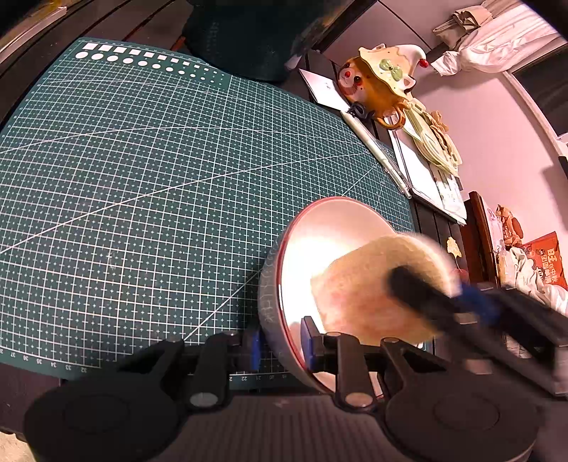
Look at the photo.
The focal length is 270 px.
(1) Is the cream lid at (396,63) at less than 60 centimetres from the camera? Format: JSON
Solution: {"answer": true}
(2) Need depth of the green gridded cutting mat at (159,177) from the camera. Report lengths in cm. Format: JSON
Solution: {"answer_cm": 16.3}
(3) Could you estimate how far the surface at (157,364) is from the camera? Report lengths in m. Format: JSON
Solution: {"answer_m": 0.068}
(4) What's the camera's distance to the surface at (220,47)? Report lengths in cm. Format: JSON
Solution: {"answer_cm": 17.7}
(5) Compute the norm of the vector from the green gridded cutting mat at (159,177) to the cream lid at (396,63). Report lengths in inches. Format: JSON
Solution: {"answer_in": 11.6}
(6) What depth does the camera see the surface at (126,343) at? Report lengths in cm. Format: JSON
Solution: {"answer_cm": 12.5}
